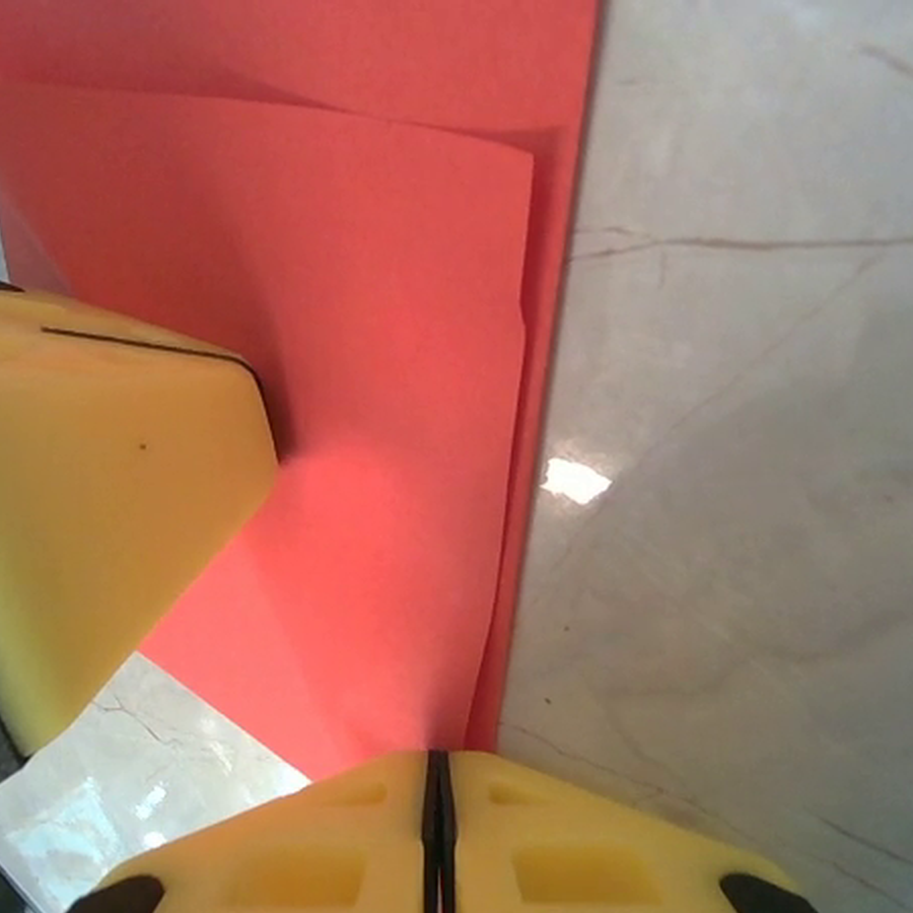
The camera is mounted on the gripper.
<question>The paper near (337, 305) is on the left or the right of the end effector? Tell me briefly.</question>
<answer>For the paper near (337, 305), it's left.</answer>
